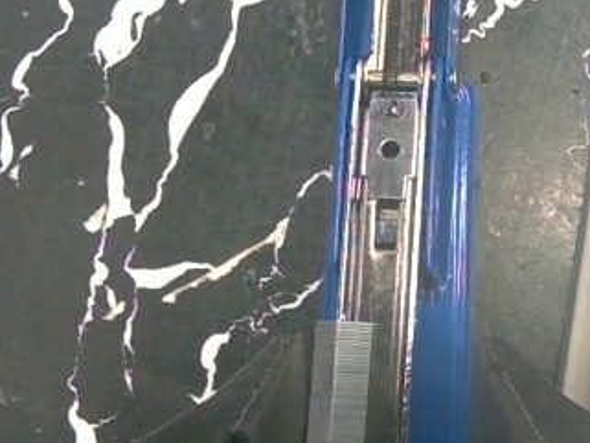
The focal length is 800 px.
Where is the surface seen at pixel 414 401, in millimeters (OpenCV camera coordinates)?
(23, 35, 151)

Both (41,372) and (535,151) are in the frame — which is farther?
(41,372)

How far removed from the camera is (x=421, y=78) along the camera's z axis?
16.3cm

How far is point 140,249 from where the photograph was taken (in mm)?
204

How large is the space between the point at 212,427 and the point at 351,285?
0.070 metres

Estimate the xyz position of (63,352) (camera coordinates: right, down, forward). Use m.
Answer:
(-0.057, 0.033, 0.206)

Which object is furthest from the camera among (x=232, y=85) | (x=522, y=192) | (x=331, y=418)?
(x=232, y=85)

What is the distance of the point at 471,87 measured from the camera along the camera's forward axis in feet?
0.566

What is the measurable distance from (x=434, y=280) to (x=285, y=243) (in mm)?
47

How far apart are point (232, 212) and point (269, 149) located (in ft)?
0.058

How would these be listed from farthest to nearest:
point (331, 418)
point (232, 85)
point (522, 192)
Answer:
point (232, 85) → point (522, 192) → point (331, 418)

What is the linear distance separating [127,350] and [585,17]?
0.136m

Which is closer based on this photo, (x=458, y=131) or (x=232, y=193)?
(x=458, y=131)

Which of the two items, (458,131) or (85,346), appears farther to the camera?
(85,346)

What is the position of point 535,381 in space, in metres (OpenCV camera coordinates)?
(0.034, 0.023, 0.109)

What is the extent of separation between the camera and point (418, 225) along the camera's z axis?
0.160m

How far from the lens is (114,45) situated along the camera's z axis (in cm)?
21.3

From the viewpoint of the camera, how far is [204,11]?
20.7cm

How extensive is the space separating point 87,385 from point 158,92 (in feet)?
0.245

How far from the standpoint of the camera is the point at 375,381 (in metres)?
0.152

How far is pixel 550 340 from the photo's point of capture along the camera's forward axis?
174 mm

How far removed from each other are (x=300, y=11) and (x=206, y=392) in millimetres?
96

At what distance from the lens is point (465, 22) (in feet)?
0.617
